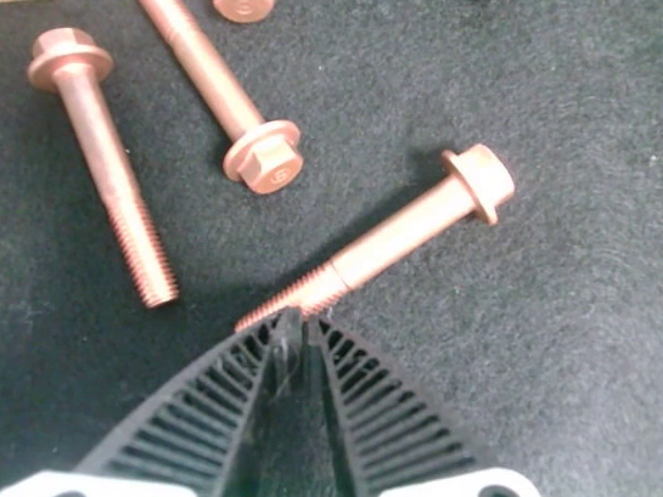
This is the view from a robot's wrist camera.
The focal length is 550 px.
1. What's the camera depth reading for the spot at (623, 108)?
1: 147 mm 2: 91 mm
1
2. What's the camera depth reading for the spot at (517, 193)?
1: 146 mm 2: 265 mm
1
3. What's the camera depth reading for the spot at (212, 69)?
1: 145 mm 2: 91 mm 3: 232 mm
1
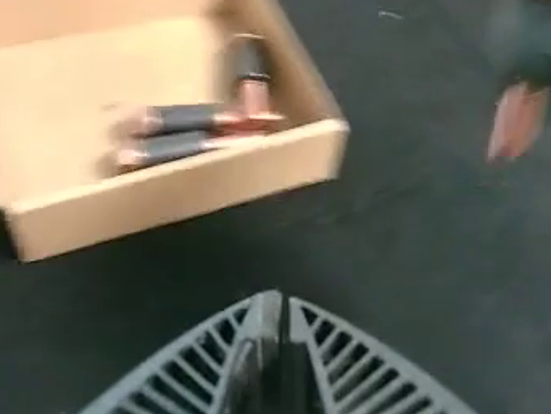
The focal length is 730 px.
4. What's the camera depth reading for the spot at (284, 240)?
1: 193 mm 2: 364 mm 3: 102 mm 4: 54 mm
2
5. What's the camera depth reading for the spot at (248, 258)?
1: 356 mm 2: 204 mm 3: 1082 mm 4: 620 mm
1
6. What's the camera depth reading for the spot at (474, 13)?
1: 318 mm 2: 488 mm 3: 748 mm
2
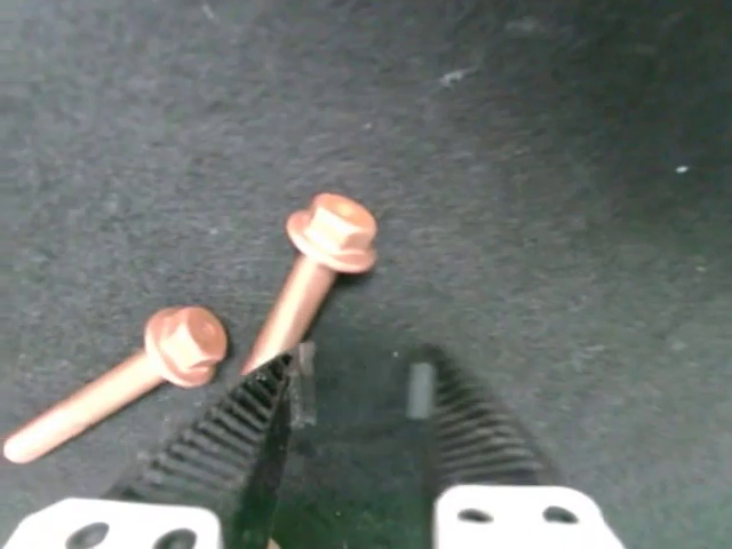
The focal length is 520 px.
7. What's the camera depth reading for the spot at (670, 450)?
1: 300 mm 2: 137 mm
2
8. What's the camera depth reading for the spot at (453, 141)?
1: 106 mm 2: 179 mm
1
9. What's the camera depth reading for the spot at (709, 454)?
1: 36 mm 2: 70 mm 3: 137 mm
3
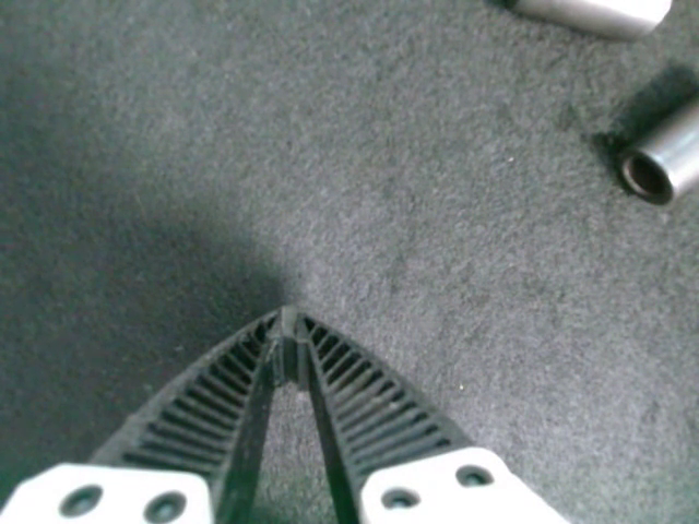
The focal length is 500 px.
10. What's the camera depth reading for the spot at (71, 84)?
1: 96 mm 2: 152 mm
2
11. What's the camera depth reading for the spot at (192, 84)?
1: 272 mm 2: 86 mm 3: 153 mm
3
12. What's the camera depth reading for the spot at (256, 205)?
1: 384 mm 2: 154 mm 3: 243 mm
2
